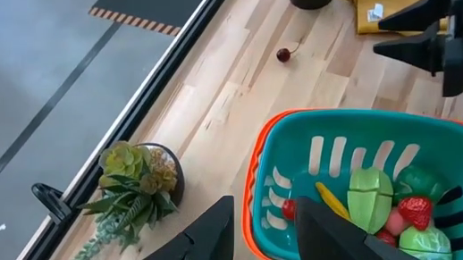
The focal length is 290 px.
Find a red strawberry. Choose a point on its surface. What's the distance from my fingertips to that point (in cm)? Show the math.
Where the fingertips would meet: at (270, 211), depth ≈ 11.0 cm
Red strawberry: at (415, 206), depth ≈ 30.1 cm
Forward = object depth − fingertip depth = 30.1 − 11.0 = 19.1 cm
Right of the fingertips ≈ 17.0 cm
Down from the fingertips ≈ 2.9 cm
Total distance = √(forward² + right² + down²) = √(19.1² + 17.0² + 2.9²) = 25.7 cm
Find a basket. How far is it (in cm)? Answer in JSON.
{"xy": [315, 144], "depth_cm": 36.3}
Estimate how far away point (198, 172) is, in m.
0.41
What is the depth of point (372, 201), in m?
0.32
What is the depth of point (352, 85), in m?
0.43
